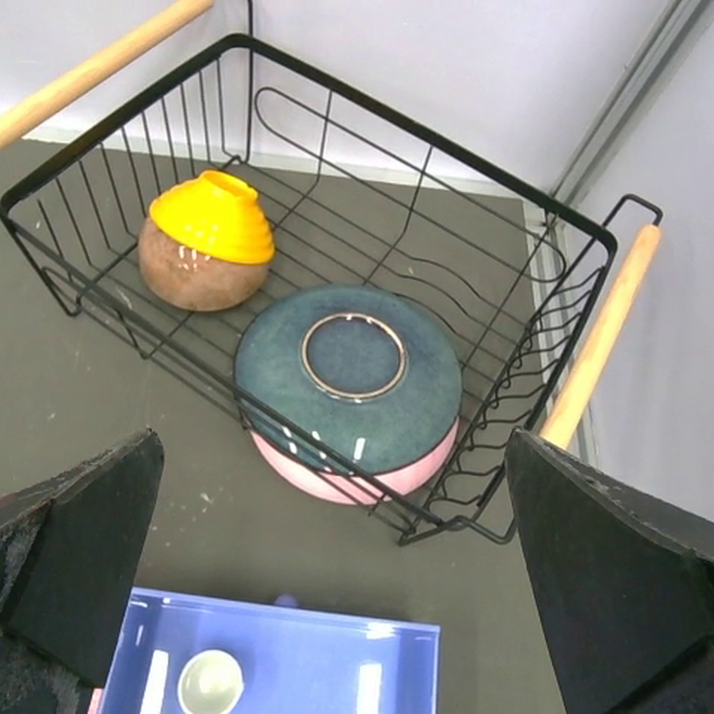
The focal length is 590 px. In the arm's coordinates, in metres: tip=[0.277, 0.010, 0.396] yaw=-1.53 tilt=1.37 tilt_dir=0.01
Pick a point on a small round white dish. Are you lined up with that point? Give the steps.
Small round white dish: pixel (210, 677)
Where the gripper would land if lowered vertically: (284, 599)
Gap right in the image ~ -0.051 m
Gap up in the image ~ -0.053 m
Image right, in the arm's axes = (cos(yaw), sin(yaw)) = (cos(-1.53), sin(-1.53)) = (0.041, -0.999)
Image up, in the arm's axes = (-sin(yaw), cos(yaw)) = (0.999, 0.041)
Move = gap right * image right + gap up * image up = -0.051 * (0.041, -0.999) + (-0.053) * (0.999, 0.041) = (-0.055, 0.049) m
Target = tip + move = (0.277, 0.010) + (-0.055, 0.049) = (0.222, 0.059) m
Length of the move = sqrt((-0.055)**2 + 0.049**2) = 0.074 m
Lined up (within 0.02 m)? 0.074 >= 0.02, so no
